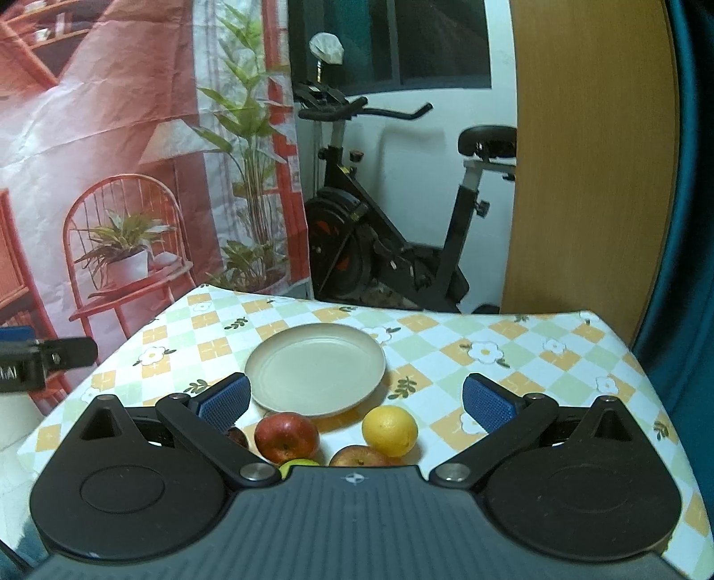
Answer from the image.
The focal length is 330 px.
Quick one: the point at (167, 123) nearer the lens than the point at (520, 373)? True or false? false
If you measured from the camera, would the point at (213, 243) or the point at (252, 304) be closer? the point at (252, 304)
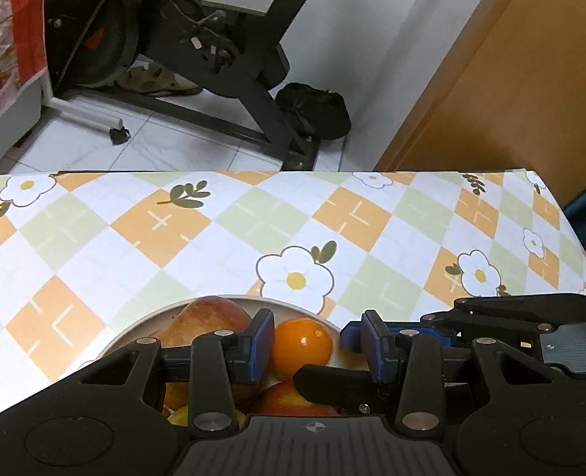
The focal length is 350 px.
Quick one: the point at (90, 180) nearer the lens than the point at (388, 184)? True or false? true
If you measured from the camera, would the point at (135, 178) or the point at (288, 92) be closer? the point at (135, 178)
